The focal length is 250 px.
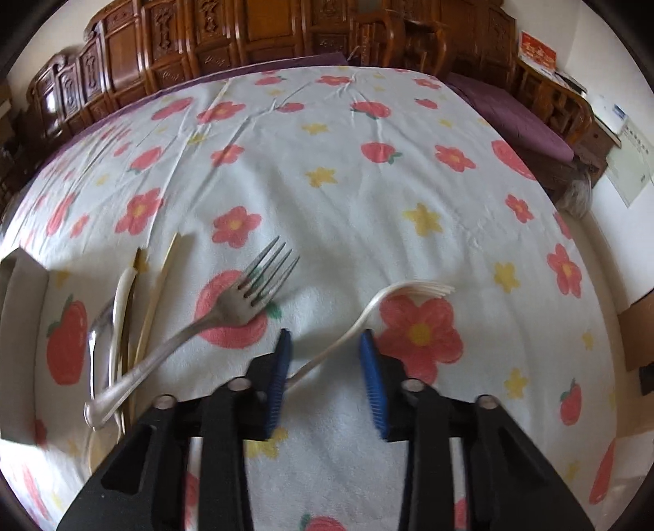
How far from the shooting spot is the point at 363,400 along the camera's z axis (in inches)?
4.42

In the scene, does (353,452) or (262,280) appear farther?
(262,280)

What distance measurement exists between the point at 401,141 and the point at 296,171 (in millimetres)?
110

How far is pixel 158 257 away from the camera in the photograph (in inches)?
5.96

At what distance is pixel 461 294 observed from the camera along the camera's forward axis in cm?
13.8

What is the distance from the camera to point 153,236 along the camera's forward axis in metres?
0.160

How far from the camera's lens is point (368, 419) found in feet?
0.352

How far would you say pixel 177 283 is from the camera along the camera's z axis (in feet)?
0.466

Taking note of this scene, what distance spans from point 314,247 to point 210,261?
67 millimetres

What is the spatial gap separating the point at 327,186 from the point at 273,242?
0.199 feet

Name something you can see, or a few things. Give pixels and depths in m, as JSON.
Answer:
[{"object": "metal fork", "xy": [229, 311], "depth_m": 0.133}, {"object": "white plastic fork", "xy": [377, 298], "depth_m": 0.136}]

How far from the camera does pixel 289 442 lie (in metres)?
0.102

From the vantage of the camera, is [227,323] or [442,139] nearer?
[227,323]

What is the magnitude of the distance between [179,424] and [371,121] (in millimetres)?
289

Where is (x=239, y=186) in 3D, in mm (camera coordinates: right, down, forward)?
(-67, -70, 181)

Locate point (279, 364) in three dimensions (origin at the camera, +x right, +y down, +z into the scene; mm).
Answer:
(-18, 34, 92)

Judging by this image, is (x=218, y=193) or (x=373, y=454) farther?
(x=218, y=193)

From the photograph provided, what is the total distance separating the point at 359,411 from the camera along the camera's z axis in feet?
0.360
